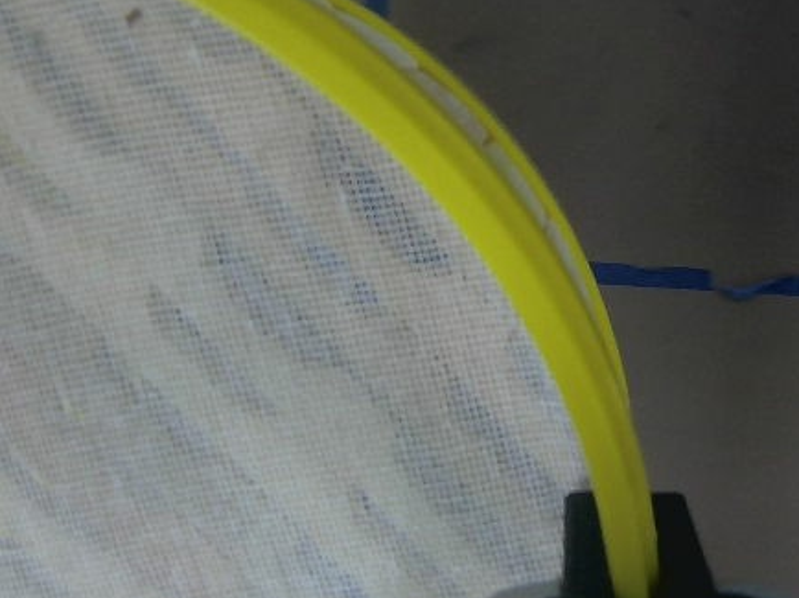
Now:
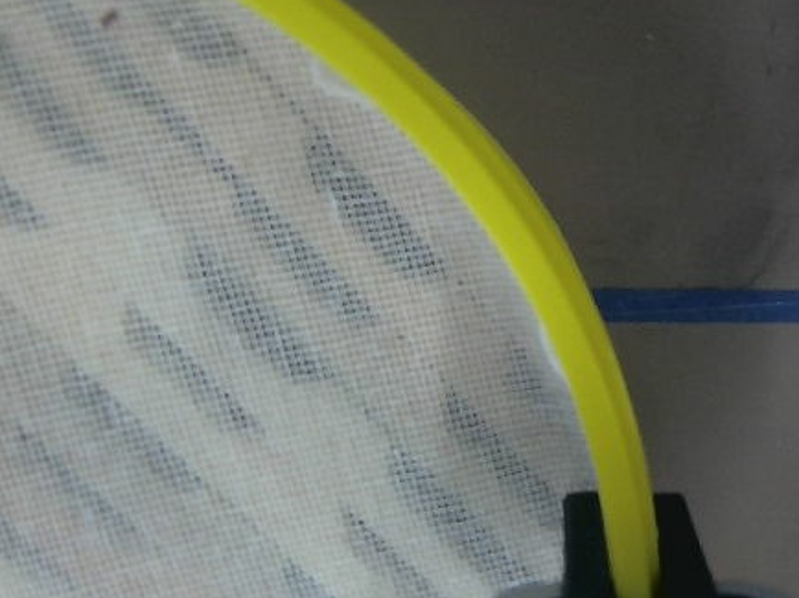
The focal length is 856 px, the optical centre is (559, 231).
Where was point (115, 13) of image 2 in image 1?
moved
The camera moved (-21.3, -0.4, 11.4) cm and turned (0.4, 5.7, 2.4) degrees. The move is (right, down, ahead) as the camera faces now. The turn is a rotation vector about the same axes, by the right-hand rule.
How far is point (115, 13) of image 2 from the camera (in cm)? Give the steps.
In image 1: it moved, so can't triangulate
Depth ≈ 17.2 cm
